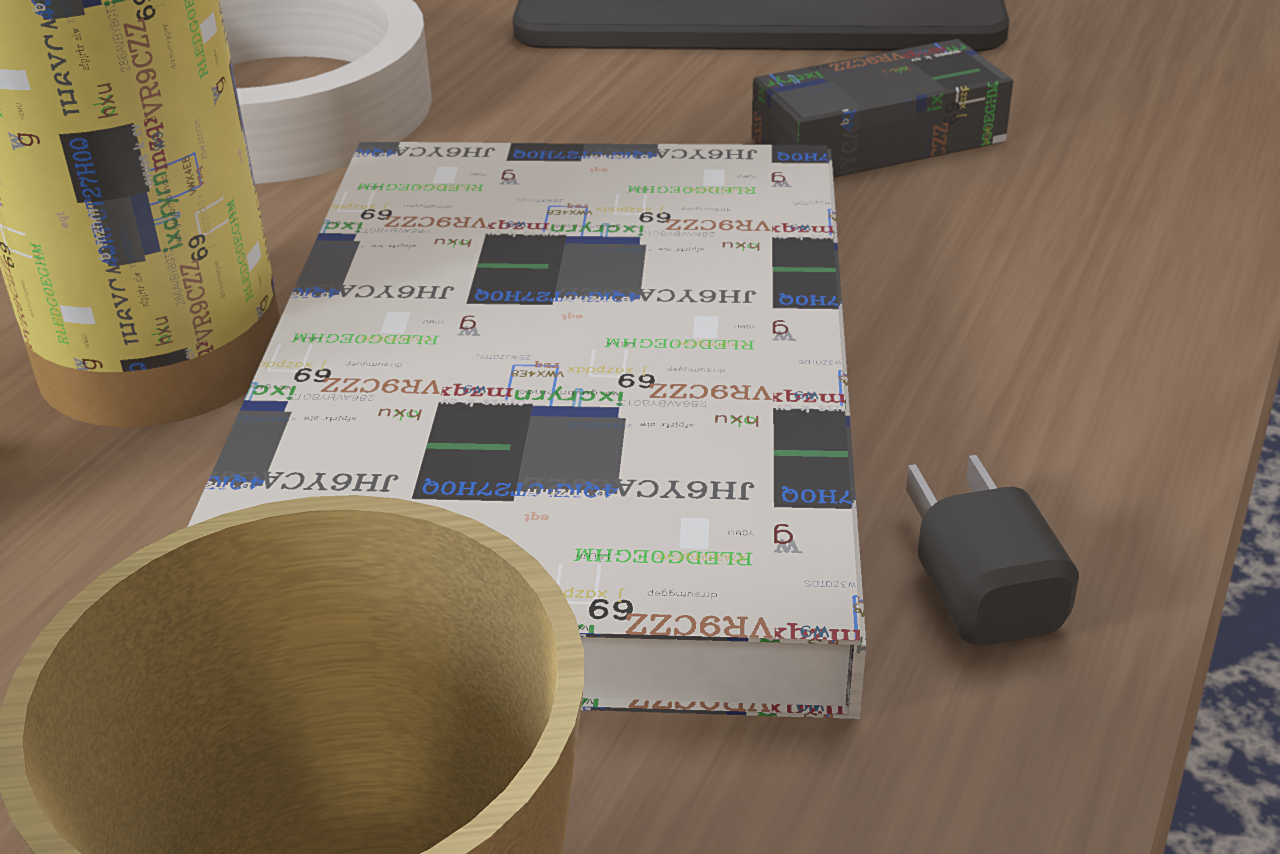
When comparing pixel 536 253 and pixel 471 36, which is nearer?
pixel 536 253

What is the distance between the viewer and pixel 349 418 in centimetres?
31.9

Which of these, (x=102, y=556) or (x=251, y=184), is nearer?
(x=102, y=556)

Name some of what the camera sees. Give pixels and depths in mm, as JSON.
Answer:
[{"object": "book", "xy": [594, 398], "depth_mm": 322}, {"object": "box", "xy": [886, 106], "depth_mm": 427}]

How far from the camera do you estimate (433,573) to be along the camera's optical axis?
0.685 ft

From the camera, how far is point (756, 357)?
0.333 meters

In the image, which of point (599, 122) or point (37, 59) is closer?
point (37, 59)

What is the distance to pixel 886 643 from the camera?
11.46 inches

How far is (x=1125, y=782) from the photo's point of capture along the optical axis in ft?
0.866

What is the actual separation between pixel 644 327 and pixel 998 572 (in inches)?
3.98

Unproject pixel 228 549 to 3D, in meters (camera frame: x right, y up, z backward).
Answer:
(-0.054, -0.016, -0.206)

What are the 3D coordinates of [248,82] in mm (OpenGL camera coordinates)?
(-123, 108, -494)

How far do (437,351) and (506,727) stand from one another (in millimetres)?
140

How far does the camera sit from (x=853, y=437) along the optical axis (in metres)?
0.341

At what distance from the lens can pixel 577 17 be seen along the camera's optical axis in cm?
50.8

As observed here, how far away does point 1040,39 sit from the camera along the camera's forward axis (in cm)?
50.5

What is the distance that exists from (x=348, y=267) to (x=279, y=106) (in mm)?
85

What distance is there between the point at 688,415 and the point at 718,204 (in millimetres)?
87
